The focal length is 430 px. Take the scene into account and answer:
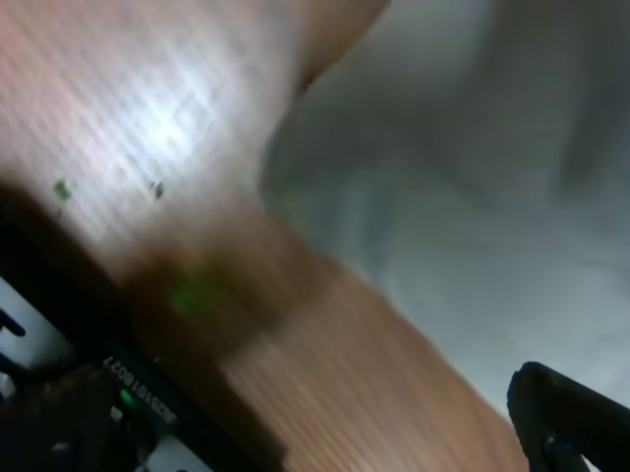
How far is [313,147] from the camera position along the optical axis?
0.157m

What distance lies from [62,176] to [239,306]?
8.9 cm

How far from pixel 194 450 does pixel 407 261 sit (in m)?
0.123

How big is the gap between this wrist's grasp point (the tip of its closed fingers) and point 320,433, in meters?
0.149

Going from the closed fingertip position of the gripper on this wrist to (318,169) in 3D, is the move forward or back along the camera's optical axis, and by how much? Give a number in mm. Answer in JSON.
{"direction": "forward", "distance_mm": 66}

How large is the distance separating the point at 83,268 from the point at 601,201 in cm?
21.3

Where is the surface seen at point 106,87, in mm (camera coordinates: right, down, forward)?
(-73, -53, 149)

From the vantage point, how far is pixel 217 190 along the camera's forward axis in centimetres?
16.6

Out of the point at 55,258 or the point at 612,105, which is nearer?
the point at 612,105

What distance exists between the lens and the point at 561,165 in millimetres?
158

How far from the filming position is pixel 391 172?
16.1 centimetres

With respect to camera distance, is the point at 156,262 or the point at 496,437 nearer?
the point at 156,262

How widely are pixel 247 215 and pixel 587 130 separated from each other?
0.129 meters

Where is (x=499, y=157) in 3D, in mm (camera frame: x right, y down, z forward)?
(68, -29, 157)

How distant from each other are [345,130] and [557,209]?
0.088 meters

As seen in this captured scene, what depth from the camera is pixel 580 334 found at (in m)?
0.193

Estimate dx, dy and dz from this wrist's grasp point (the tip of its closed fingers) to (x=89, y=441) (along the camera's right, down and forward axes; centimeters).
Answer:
(-4.6, 0.9, -0.7)

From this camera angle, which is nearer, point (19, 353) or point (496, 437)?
point (19, 353)

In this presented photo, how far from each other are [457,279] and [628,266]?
0.229 ft

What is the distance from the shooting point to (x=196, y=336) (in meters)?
0.198

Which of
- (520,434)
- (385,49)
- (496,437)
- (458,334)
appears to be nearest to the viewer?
(520,434)

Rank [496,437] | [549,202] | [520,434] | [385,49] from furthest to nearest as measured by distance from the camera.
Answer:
[496,437]
[549,202]
[385,49]
[520,434]

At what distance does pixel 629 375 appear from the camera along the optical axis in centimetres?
20.3

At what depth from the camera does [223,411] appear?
0.220m

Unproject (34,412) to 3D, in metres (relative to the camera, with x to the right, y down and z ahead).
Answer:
(-0.047, 0.030, 0.071)

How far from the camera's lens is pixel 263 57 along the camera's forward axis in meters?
0.144

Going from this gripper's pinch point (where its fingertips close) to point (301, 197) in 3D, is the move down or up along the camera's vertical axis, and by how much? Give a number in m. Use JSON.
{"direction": "up", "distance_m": 0.049}
